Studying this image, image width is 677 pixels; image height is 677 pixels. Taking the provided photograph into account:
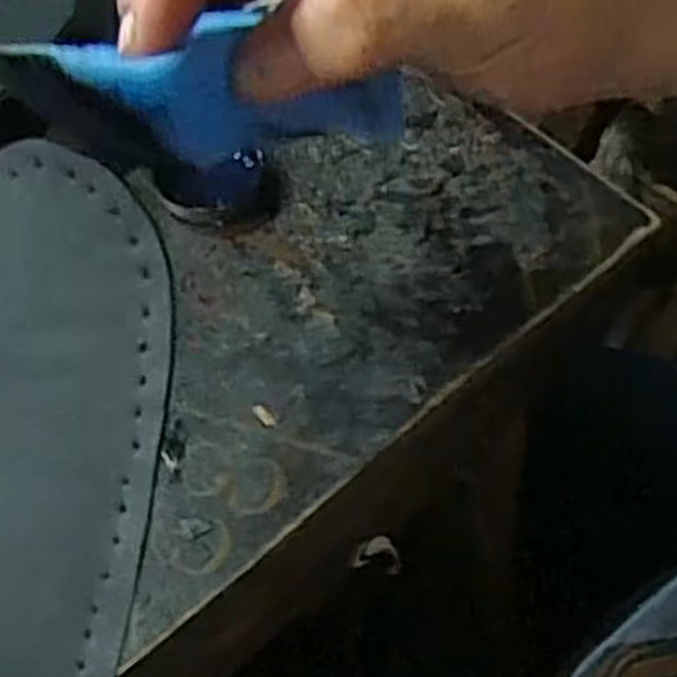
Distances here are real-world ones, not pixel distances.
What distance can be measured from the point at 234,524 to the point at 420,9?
0.155 m

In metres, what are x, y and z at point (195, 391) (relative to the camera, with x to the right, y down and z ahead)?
(-0.046, 0.017, 0.303)

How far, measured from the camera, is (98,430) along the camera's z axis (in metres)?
0.190

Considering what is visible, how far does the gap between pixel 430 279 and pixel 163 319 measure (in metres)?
0.159

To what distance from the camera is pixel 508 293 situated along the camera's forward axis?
0.330 m

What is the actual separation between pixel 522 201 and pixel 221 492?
0.155 metres

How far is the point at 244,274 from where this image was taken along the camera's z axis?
33.3 centimetres

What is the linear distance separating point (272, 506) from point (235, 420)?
3.2 cm

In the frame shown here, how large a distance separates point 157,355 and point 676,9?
0.452 feet

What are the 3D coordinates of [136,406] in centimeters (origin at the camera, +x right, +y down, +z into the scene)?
(-4.1, 1.4, 18.9)

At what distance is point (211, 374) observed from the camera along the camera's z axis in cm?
30.8

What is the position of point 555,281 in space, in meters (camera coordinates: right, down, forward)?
(0.074, -0.019, 0.334)

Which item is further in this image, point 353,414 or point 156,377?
point 353,414

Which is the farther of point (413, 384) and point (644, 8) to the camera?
point (413, 384)

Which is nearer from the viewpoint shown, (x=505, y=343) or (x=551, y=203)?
(x=505, y=343)

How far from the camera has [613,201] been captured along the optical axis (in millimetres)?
359

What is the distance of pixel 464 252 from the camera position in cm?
33.8

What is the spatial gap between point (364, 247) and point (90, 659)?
0.188m

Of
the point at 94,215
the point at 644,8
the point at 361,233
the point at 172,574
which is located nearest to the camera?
the point at 94,215

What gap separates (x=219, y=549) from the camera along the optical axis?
0.274m

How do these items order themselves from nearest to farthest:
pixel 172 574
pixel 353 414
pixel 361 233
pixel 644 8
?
pixel 644 8 → pixel 172 574 → pixel 353 414 → pixel 361 233

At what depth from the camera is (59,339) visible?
0.619 ft

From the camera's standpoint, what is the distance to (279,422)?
298 mm
